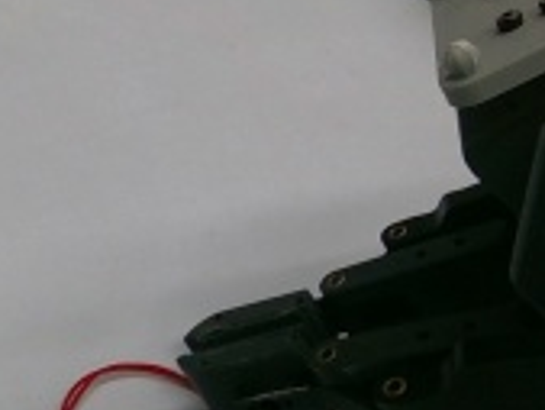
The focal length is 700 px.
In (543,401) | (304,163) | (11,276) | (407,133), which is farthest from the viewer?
(407,133)

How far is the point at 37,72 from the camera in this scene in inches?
11.60

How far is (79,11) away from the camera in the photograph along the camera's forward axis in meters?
0.342

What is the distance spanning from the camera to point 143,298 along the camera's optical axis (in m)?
0.226

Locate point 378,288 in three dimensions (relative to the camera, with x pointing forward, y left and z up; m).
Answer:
(0.186, -0.025, -0.021)

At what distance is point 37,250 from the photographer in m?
0.225

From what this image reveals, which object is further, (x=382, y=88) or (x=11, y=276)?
(x=382, y=88)

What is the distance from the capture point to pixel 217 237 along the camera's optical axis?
25.6cm

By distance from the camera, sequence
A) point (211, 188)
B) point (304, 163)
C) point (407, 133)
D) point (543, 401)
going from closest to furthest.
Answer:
1. point (543, 401)
2. point (211, 188)
3. point (304, 163)
4. point (407, 133)

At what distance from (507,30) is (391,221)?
0.155 meters

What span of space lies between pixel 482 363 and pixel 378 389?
0.025m

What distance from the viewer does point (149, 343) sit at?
0.702ft

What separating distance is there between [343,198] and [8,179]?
134mm

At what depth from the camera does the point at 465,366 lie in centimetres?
16.1

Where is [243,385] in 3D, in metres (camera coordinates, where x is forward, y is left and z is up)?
(0.192, 0.009, -0.048)

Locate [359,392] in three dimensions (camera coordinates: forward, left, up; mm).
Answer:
(178, -19, -44)

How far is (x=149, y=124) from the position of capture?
292 mm

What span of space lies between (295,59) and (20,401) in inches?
9.25

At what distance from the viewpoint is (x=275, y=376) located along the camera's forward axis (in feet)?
0.619

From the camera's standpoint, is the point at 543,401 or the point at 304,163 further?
the point at 304,163

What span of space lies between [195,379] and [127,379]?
2.2 cm

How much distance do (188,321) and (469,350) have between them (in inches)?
3.59

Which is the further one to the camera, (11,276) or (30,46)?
(30,46)
